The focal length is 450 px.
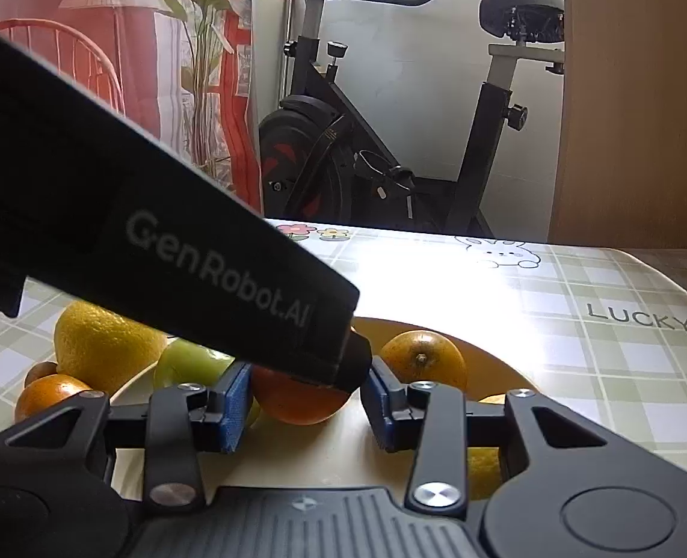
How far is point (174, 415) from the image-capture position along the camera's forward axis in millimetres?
80

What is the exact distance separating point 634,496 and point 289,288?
0.201 ft

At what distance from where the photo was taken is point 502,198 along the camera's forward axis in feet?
4.032

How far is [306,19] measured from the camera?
1.057 meters

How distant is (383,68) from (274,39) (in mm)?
407

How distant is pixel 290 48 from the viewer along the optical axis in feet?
3.694

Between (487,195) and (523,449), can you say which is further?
(487,195)

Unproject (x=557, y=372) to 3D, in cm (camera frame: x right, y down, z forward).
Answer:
(12.1, 5.3, 22.9)

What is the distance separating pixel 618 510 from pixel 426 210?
1.002 m

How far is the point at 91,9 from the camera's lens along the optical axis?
59.8 cm

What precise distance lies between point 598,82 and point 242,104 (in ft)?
3.046

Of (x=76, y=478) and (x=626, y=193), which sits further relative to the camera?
(x=626, y=193)

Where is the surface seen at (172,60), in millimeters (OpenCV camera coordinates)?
(-352, -457, 813)

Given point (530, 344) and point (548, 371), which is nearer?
point (548, 371)

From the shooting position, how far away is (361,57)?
1.296 meters

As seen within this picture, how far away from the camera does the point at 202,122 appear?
3.247ft

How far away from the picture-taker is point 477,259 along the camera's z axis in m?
0.372

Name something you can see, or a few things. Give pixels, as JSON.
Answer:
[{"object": "brown fruit", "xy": [40, 373]}]
